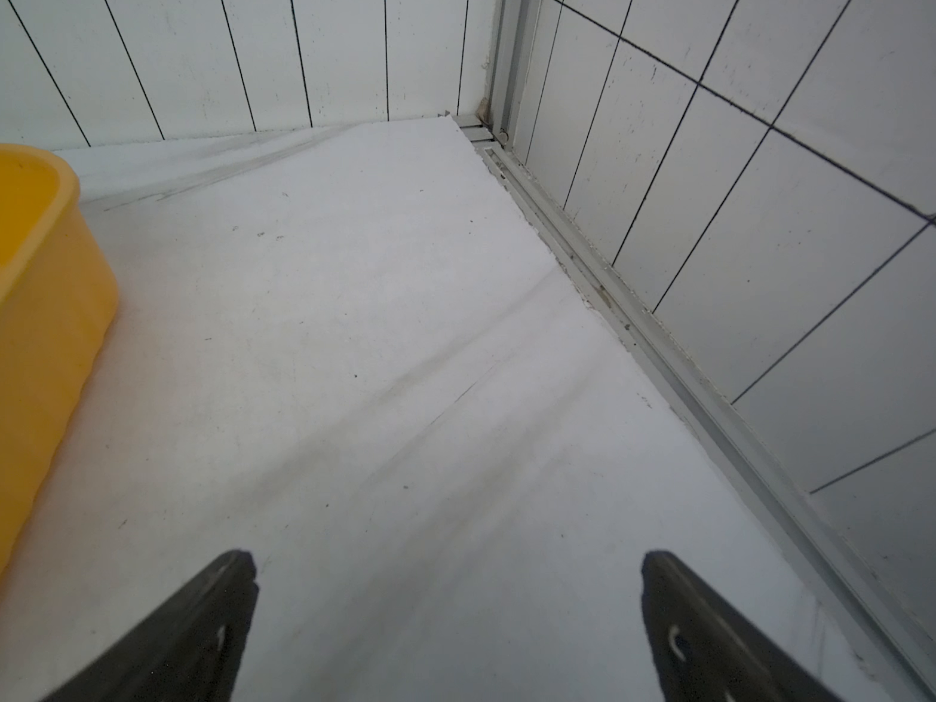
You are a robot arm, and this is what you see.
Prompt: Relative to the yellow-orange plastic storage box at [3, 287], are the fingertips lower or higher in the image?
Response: Lower.

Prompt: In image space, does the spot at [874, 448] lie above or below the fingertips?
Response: Above.

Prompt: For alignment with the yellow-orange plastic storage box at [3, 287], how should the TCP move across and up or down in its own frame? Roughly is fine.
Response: Left: 15 cm, up: 4 cm.

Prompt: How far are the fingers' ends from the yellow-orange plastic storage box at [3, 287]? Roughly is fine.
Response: 17 cm.

